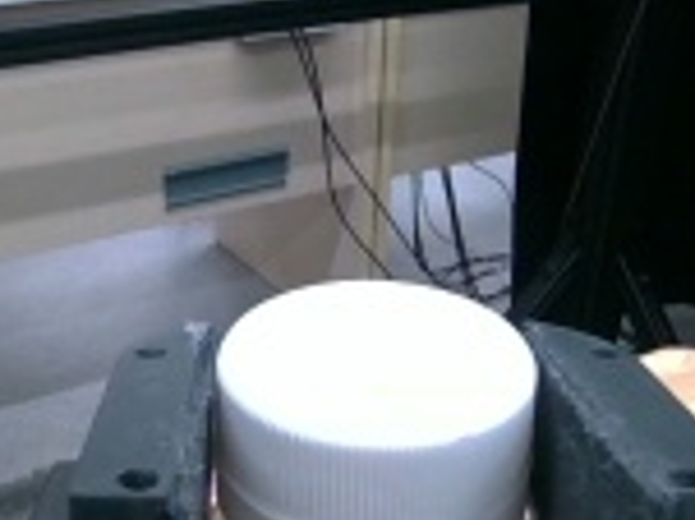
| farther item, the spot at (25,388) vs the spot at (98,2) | the spot at (25,388) |
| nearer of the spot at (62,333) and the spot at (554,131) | the spot at (554,131) |
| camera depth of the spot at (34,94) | 1.3 m |
